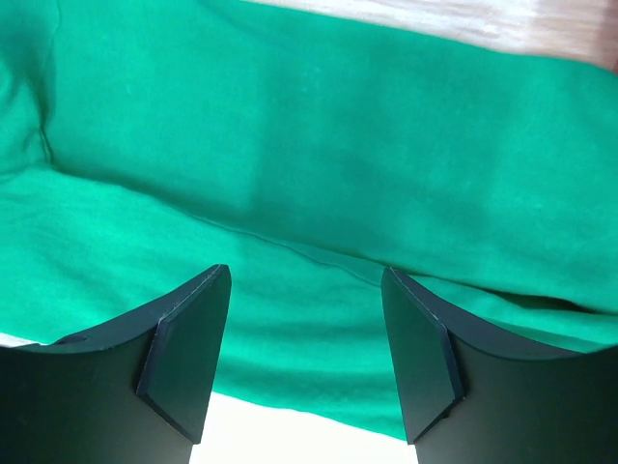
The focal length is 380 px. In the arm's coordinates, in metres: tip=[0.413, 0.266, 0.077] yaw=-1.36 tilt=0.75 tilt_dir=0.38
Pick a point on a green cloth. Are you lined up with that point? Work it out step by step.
Green cloth: pixel (303, 150)
Going straight down, the gripper lands at: (319, 253)
Gap right in the picture ≈ -0.009 m
Gap up in the picture ≈ 0.053 m
Picture right, in the arm's axes = (cos(yaw), sin(yaw)) = (cos(-1.36), sin(-1.36)) = (0.209, -0.978)
Picture up, in the arm's axes = (-sin(yaw), cos(yaw)) = (0.978, 0.209)
Move = gap right · picture right + gap up · picture up = -0.009 · (0.209, -0.978) + 0.053 · (0.978, 0.209) = (0.050, 0.020) m
Target = tip + move = (0.413, 0.266) + (0.050, 0.020) = (0.463, 0.286) m
Length of the move = √(0.050² + 0.020²) = 0.054 m
Lined up (within 0.02 m)? 0.054 ≥ 0.02, so no
